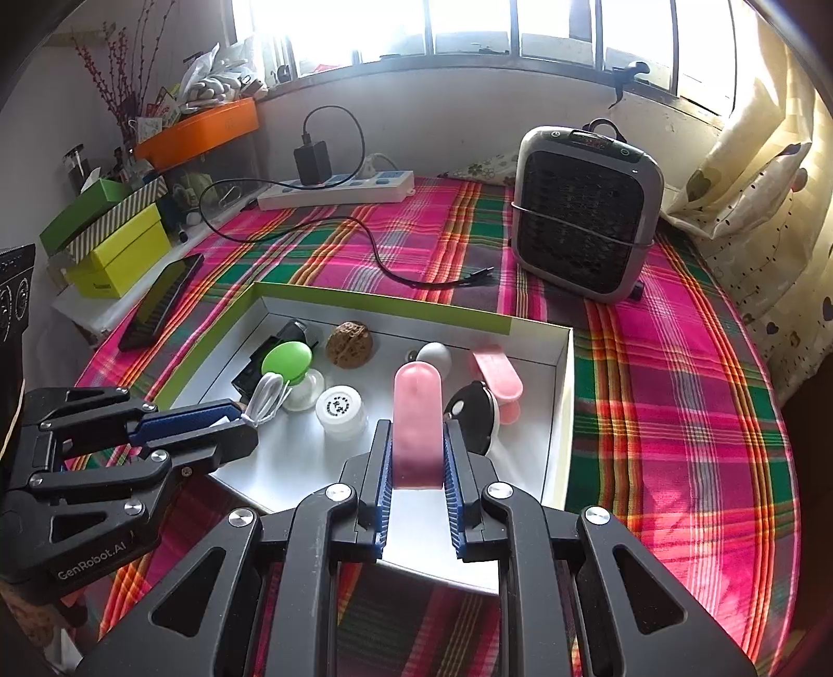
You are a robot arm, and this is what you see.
Query: Would the white power strip need a longer hook than the grey portable heater to pull it in to the camera?
Result: Yes.
Query: If a grasp were aimed at the exact centre of this view, on which side of the gripper would the grey portable heater be, right or left?
Result: Right.
Query: If the two objects were slid sideways until they lined up along the camera's line of sight, which would be blocked from view, the white power strip or the pink flat clip?
Result: The white power strip.
Query: A curtain drawn across the picture starting from the right side would cover which first, the white power strip or the grey portable heater?
Result: The grey portable heater.
Query: If you subtract the horizontal image position of the white power strip from that of the pink flat clip, measured from the left edge, is the result positive?
Result: Yes.
Query: If your eyes travel down the frame, which of the black round disc or the grey portable heater is the final one they meet?
Result: The black round disc.
